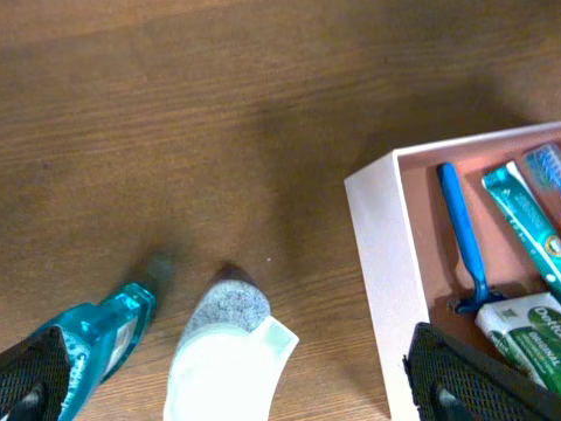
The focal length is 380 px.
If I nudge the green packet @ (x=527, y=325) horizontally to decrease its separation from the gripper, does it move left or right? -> left
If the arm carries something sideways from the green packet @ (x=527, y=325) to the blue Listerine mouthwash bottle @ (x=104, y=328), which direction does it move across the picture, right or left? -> left
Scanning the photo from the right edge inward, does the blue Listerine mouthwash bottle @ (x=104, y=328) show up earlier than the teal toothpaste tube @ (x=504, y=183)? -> no
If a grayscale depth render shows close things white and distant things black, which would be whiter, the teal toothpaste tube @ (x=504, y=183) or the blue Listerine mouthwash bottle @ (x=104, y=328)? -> the blue Listerine mouthwash bottle
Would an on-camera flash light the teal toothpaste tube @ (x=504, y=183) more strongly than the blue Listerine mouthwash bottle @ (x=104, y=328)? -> no
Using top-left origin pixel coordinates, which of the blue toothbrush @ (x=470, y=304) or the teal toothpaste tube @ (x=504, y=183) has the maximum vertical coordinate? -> the blue toothbrush
